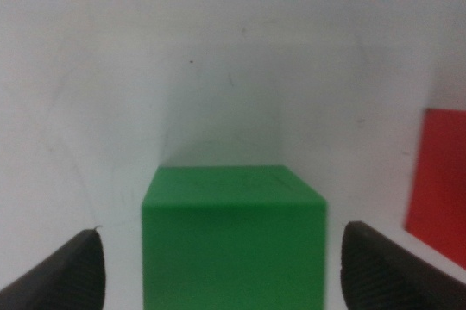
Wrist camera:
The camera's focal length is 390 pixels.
Prompt: What would it take, sideways and vertically, for the arm to point at the green cube near <236, 218>, in inches?
Response: 0.1 in right / 0.7 in up.

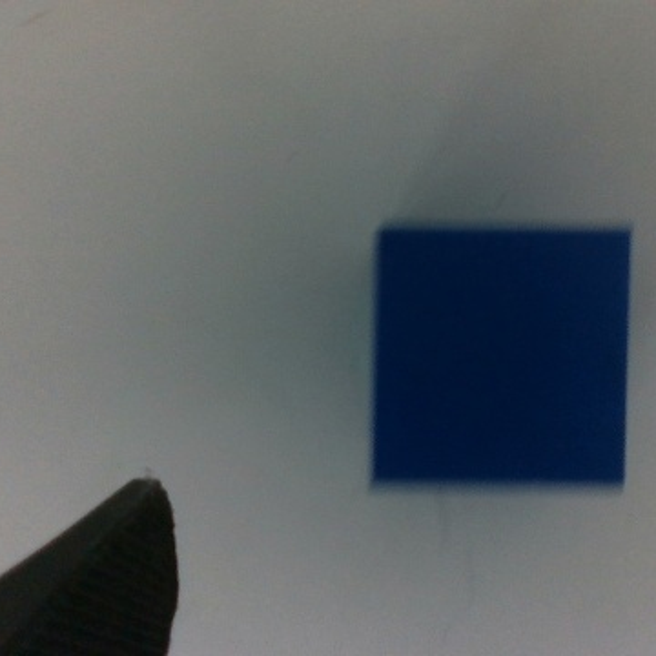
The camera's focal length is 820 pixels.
Prompt: What would it take, sideways and vertically, for the arm to point at the blue cube near <502, 301>, in inches?
Response: 0.8 in right / 0.6 in up.

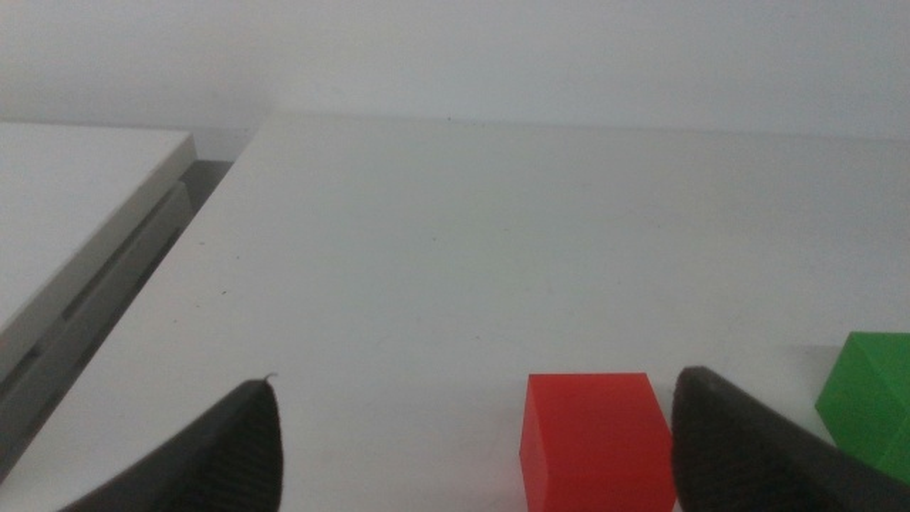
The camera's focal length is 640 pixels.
Prompt: What would it take, sideways and vertically, for the arm to point at the red cube near <595, 433>, in inches?
Response: 1.8 in right / 3.1 in down.

